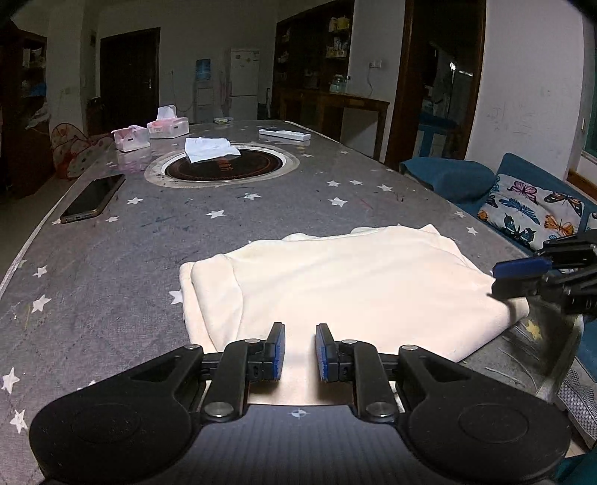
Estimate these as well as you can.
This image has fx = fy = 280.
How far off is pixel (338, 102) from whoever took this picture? I'd estimate 2.05 m.
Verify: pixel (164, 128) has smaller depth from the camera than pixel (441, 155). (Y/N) Y
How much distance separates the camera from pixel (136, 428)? The depth is 0.04 m.
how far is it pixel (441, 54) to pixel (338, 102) My estimate is 2.16 m.
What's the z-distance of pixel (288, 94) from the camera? The depth is 2.38 m.
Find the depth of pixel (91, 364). Approximately 0.15 m.
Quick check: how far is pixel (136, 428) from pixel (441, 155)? 3.79 m or so.
